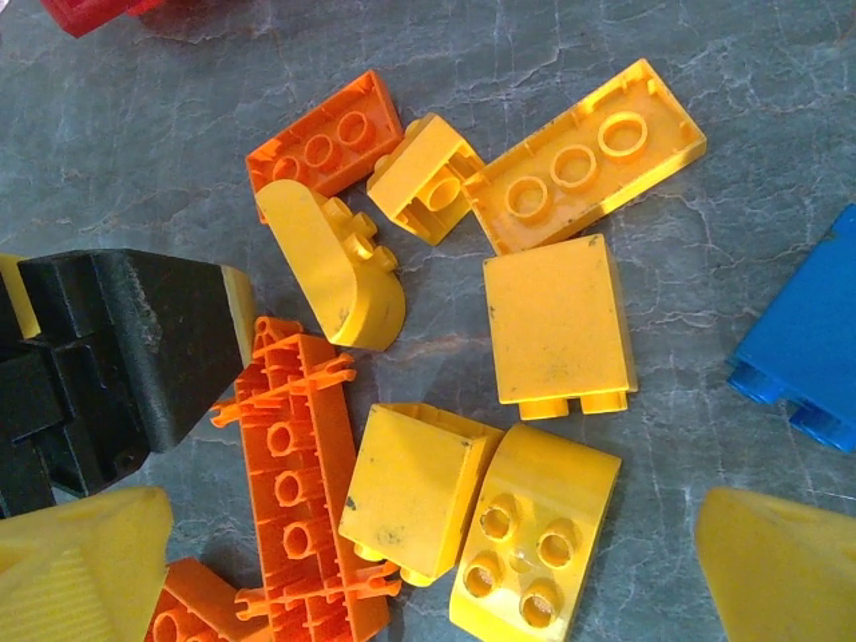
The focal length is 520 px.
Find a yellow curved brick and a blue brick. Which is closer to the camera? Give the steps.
Yellow curved brick: pixel (535, 542), depth ≈ 13.5 cm
Blue brick: pixel (803, 348), depth ≈ 10.6 cm
Comparison: 10.6 < 13.5
Closer: blue brick
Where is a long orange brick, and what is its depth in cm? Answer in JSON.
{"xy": [308, 495], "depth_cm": 16.6}
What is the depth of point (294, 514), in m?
0.173
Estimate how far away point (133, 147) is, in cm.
26.8
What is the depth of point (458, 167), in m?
0.158
